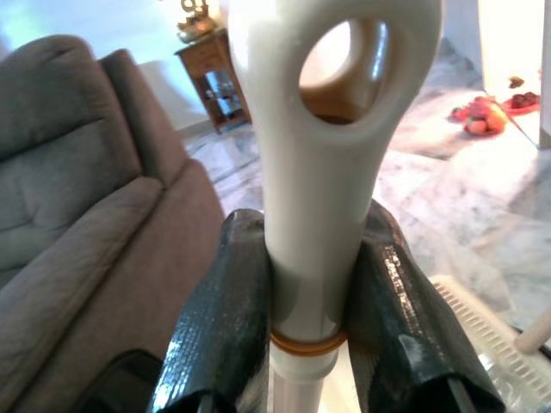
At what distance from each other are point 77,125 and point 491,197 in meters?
1.219

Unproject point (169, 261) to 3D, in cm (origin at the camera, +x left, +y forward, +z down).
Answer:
(28.5, 90.9, 14.7)

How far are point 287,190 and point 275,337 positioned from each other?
43mm

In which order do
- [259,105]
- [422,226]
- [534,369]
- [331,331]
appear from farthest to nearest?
[422,226] > [534,369] > [331,331] > [259,105]

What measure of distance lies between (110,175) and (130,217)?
13.4 centimetres

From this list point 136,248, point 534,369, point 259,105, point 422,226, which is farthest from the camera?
point 422,226

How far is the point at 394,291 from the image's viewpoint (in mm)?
62

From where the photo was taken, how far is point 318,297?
7.9 centimetres

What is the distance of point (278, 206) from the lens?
6.8 cm

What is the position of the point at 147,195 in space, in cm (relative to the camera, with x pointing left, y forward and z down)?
(33.9, 90.5, -2.4)

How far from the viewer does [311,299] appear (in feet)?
0.258

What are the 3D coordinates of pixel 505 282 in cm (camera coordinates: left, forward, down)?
(-56.8, 87.9, 19.5)

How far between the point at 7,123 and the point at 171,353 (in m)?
1.073

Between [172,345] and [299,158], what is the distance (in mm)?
39

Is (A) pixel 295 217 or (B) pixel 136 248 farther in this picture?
(B) pixel 136 248

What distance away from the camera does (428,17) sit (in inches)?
2.58

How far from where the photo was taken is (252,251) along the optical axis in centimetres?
7.1

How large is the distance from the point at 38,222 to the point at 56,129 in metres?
0.271

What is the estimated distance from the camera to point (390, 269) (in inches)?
2.56

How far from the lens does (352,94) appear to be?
6.5 cm

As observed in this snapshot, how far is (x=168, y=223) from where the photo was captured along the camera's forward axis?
3.071ft

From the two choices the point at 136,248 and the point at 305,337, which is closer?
the point at 305,337
